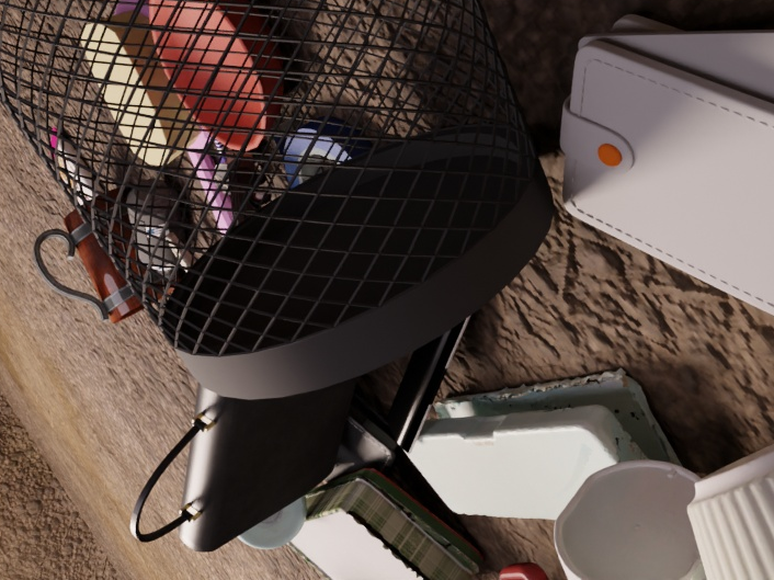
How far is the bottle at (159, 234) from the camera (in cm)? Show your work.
Edge pixels: (143, 183), (169, 278)
Actual span ≈ 8.8 cm
Span in pixels = √((169 − 143)² + (278 − 183)²) = 98 px
Focal length ≈ 1010 px
Depth = focal length × actual span / span in pixels = 1010 × 8.8 / 98 = 90.7 cm
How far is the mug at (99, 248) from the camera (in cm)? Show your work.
Edge pixels: (67, 213), (126, 319)
Actual span ≈ 11.8 cm
Span in pixels = √((126 − 67)² + (319 − 213)²) = 121 px
Depth = focal length × actual span / span in pixels = 1010 × 11.8 / 121 = 98.5 cm
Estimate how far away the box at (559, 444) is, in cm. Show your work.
Edge pixels: (419, 472), (662, 431)
Actual span ≈ 14.2 cm
Span in pixels = √((662 − 419)² + (472 − 431)²) = 246 px
Depth = focal length × actual span / span in pixels = 1010 × 14.2 / 246 = 58.3 cm
